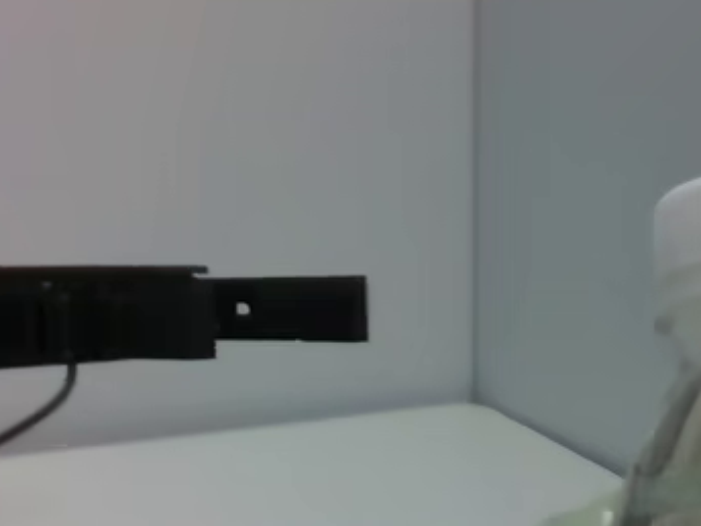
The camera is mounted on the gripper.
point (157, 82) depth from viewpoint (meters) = 0.824
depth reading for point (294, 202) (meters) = 0.869
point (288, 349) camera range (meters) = 0.883
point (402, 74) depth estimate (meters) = 0.888
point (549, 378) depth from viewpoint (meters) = 0.841
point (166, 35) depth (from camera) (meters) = 0.822
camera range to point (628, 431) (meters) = 0.759
